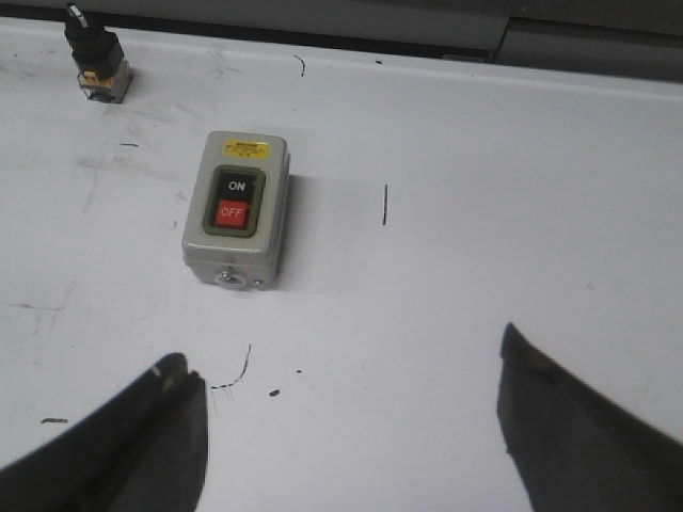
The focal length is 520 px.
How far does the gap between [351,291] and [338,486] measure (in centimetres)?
12.3

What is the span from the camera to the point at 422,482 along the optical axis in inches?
12.08

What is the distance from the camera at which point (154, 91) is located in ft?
1.46

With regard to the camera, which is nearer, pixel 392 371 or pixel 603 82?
pixel 392 371

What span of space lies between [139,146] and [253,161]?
0.12m

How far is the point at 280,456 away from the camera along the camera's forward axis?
1.018 ft

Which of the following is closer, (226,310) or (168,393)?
(168,393)

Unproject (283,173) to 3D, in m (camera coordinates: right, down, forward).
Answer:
(-0.037, -0.047, 0.353)

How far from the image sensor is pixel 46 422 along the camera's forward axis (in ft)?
1.03

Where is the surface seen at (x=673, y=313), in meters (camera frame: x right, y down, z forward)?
(0.233, 0.048, 0.369)

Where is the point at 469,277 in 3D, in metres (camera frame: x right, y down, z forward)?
(0.093, 0.024, 0.375)

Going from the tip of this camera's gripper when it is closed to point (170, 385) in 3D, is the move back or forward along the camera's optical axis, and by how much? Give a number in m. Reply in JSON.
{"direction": "back", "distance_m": 0.020}

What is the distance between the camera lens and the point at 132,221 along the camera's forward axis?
1.257 ft

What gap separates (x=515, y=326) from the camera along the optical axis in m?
0.36

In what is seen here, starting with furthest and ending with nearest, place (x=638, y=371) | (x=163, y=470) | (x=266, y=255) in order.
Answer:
(x=638, y=371) → (x=266, y=255) → (x=163, y=470)

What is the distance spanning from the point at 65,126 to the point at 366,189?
245 mm

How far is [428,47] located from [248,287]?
28.3 centimetres

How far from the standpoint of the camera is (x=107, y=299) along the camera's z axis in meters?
0.35

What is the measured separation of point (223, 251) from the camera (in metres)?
0.32

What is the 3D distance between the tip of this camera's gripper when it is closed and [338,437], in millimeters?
218

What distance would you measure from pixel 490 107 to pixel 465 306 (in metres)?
0.19

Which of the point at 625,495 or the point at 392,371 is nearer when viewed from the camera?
the point at 625,495

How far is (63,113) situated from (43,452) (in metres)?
0.42

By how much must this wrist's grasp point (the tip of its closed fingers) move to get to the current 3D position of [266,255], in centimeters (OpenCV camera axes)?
(-4.7, -2.5, 20.6)

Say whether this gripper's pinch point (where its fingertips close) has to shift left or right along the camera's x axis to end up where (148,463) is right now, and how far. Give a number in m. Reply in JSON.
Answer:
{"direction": "left", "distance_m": 0.035}

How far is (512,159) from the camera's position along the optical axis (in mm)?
430

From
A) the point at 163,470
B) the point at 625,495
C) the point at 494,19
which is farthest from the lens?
the point at 494,19
